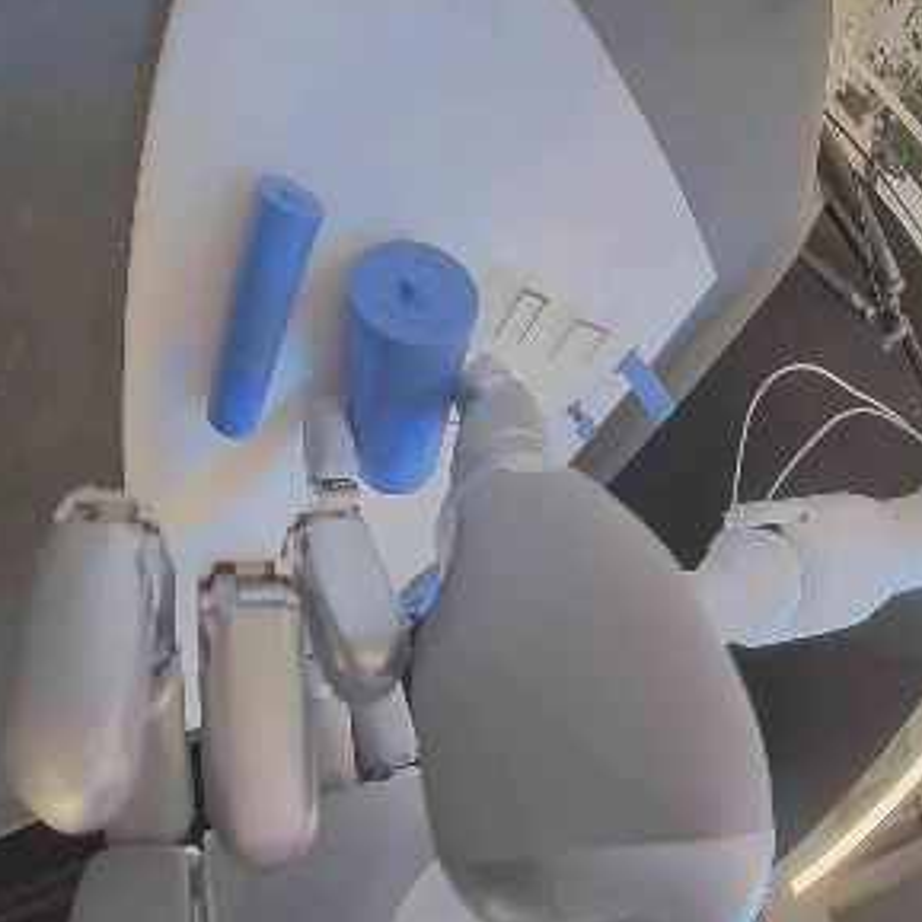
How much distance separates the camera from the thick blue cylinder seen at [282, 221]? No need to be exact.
~7 cm.
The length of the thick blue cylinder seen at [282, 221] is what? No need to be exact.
~5 cm.
